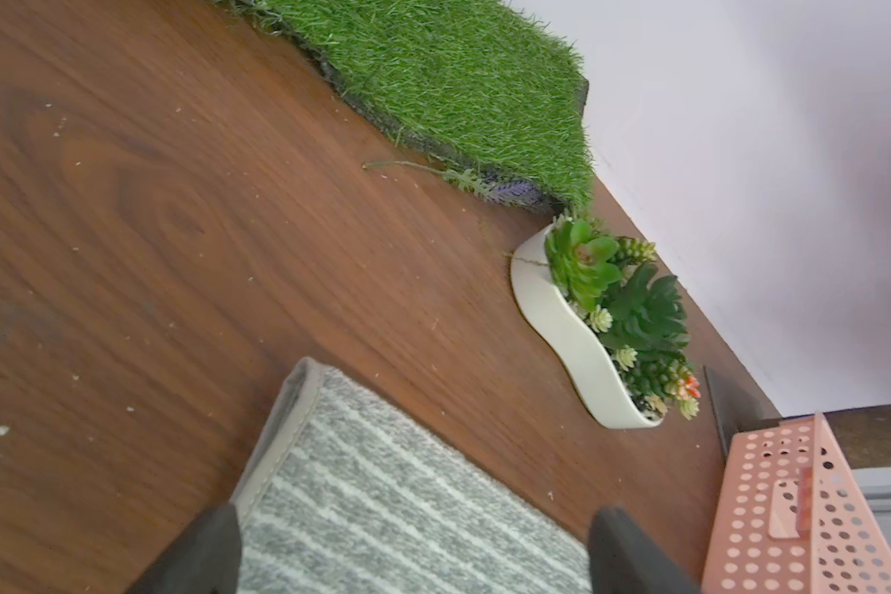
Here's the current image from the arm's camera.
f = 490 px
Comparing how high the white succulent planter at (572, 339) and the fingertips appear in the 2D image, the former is higher.
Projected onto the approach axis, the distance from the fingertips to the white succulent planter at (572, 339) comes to 22.5cm.
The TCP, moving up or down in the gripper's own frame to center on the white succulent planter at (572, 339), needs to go 13.5cm down.
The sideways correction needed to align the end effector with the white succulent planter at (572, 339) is 11.8cm right.
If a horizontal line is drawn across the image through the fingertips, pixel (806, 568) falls below it.
